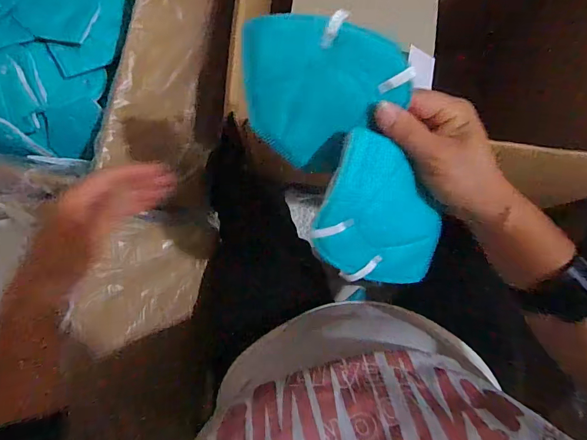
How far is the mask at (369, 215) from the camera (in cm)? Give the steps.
Edges: (371, 129), (371, 281)
True size ≈ 12.0 cm
Apparent size = 281 − 129 = 152 px
Focal length ≈ 390 px
Distance from the camera = focal length × true size / apparent size = 390 × 12.0 / 152 = 30.8 cm
